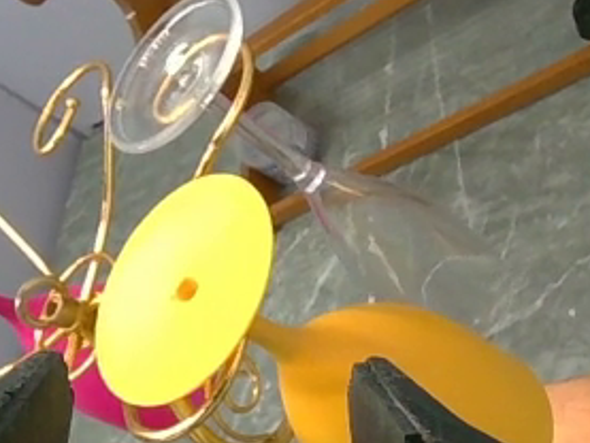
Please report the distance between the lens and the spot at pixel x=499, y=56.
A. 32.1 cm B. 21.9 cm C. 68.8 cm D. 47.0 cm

C.

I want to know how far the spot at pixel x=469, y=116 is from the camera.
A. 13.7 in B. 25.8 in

B.

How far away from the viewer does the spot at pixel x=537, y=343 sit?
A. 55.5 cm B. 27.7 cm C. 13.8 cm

A.

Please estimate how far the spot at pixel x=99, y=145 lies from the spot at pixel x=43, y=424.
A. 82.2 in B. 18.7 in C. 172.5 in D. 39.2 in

D.

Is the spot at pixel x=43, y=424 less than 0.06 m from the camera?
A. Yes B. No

B.

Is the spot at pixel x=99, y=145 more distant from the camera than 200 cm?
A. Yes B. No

B.

